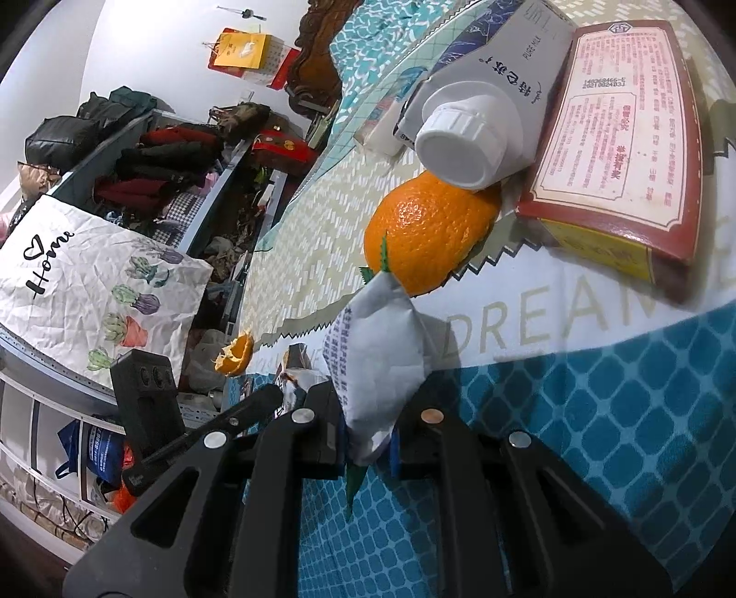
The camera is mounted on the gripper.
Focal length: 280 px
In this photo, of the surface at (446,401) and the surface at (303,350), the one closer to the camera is the surface at (446,401).
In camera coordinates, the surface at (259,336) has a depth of 473 mm.
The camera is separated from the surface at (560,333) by 75 mm.
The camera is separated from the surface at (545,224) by 72 mm.
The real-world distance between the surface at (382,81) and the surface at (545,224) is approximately 411 mm.
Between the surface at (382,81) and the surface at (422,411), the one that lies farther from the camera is the surface at (382,81).
